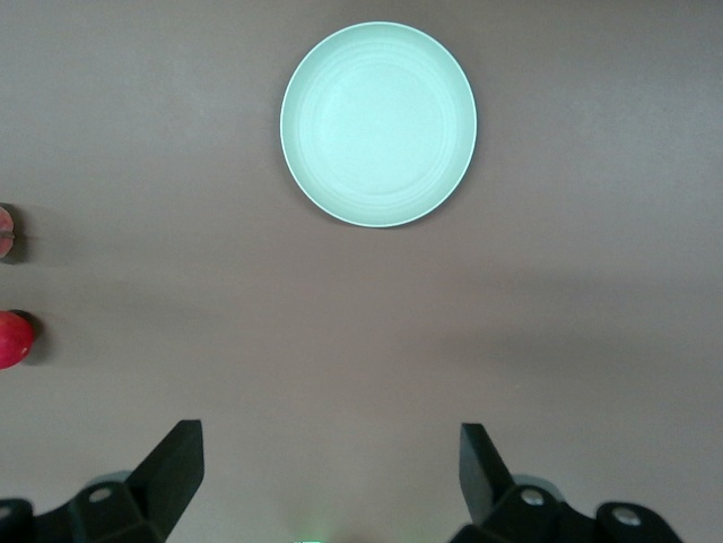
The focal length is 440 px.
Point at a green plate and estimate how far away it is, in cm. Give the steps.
Location: (377, 125)
Opposite edges: (307, 196), (450, 53)
Size in the image = √((450 - 307)² + (196 - 53)²) = 202 px
True size ≈ 23.1 cm
Distance = focal length · true size / size in the image = 440 · 23.1 / 202 = 50.3 cm
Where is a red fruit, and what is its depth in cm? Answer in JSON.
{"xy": [12, 338], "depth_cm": 56.3}
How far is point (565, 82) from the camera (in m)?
0.507
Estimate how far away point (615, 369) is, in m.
0.583
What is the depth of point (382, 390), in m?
0.606
